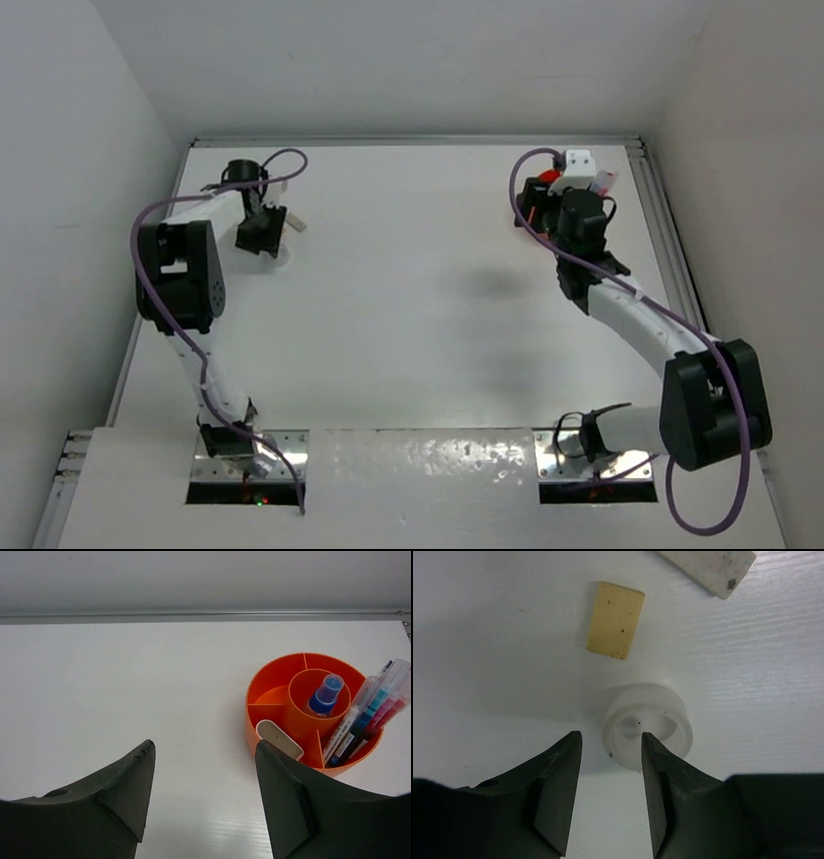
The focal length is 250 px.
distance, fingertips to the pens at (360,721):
7 inches.
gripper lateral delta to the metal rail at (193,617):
Left: 1 inch.
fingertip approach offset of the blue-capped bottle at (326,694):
3 inches.
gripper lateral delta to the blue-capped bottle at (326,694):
Right: 4 inches.
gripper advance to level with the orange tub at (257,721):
4 inches.
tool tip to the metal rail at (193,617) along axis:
16 inches.
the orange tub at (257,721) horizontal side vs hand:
Right.
